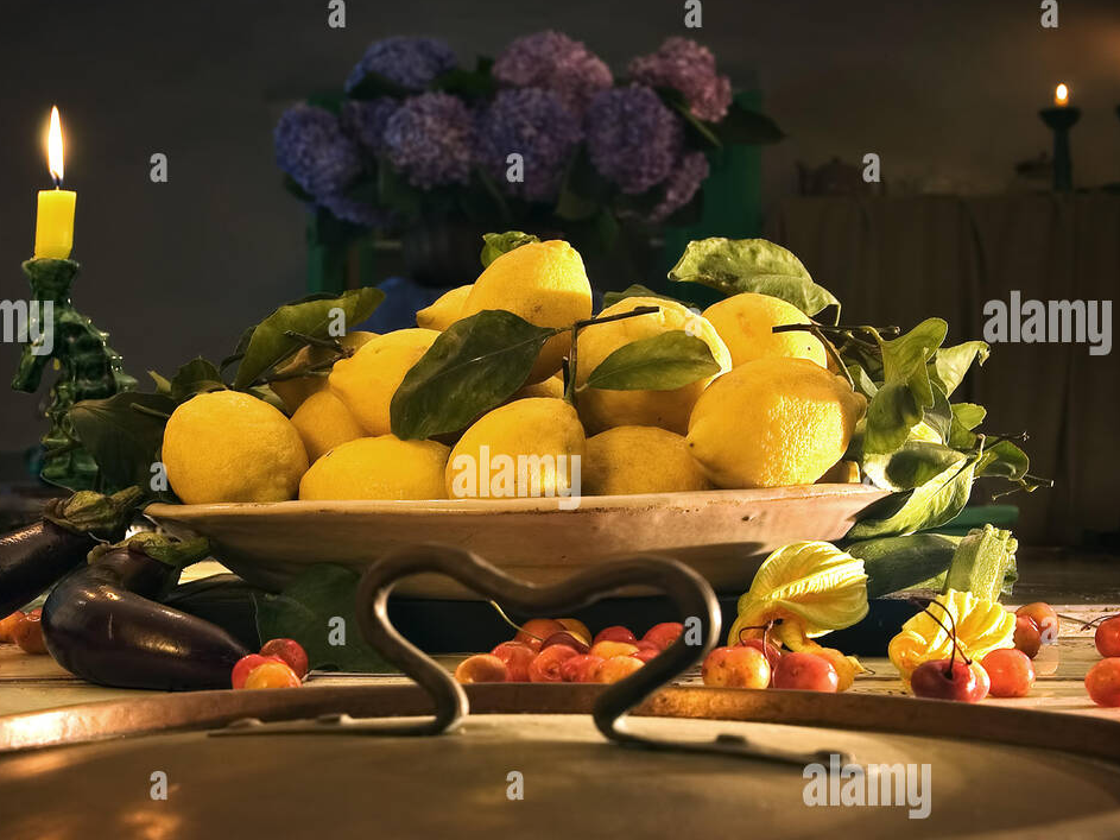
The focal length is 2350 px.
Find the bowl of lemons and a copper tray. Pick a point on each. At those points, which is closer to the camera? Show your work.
Bowl of lemons: at (568, 427), depth ~ 99.1 cm
Copper tray: at (573, 807), depth ~ 63.9 cm
Depths: 63.9 < 99.1
Answer: copper tray
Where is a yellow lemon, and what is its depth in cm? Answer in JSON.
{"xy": [773, 423], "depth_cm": 97.7}
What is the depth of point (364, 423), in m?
1.06
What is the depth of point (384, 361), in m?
1.05
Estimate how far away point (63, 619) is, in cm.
99.2
